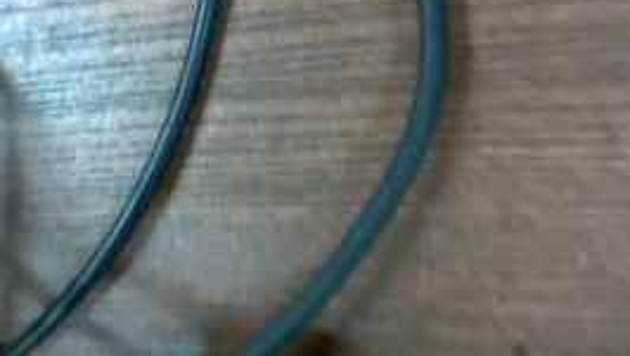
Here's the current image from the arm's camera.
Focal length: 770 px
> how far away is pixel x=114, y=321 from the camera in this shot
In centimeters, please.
13.1
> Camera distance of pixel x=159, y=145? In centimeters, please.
12.3
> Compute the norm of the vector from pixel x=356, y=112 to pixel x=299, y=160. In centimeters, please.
1.1
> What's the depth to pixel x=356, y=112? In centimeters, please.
11.8
